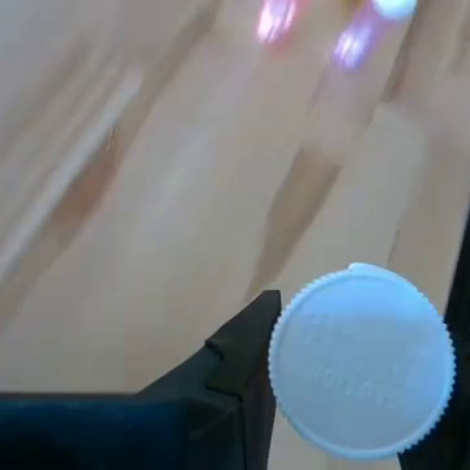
> Which half of the photo should I crop off to keep the white cap at (362, 371), right or left?
Left
> Suppose the white cap at (362, 371) and the translucent pink bottle at (357, 47) were aligned directly in front of the lens, one behind the other. Which would hide the other, the translucent pink bottle at (357, 47) or the white cap at (362, 371)?
The white cap
> If a function returns true when its first argument is farther from the camera, does `check(the white cap at (362, 371), the translucent pink bottle at (357, 47))` return true?
No
